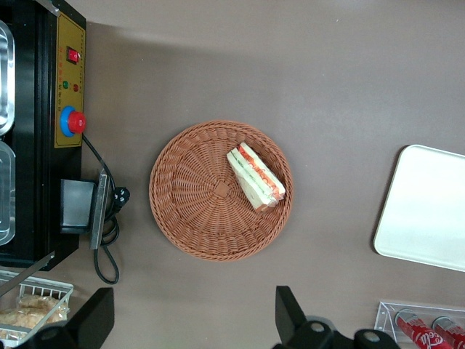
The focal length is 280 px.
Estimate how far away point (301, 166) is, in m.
0.623
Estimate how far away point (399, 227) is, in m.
0.646
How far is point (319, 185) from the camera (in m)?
0.630
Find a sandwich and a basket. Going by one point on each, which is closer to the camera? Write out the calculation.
Sandwich: at (256, 177), depth ≈ 52.5 cm
Basket: at (192, 192), depth ≈ 60.6 cm
Compare the depths: 52.5 < 60.6
Closer to the camera: sandwich
